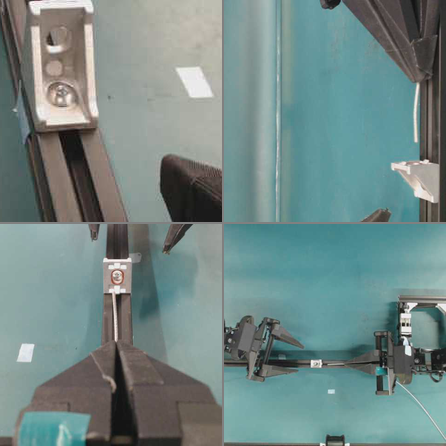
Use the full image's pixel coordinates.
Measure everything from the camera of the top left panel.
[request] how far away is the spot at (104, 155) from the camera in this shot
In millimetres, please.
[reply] 187mm
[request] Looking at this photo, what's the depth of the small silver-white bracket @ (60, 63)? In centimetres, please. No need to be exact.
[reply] 20cm
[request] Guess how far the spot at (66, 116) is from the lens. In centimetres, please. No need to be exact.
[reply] 19cm
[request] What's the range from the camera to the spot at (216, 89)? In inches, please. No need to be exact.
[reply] 11in
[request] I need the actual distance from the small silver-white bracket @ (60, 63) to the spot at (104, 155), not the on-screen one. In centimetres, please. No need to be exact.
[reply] 3cm
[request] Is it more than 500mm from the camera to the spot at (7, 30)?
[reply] No
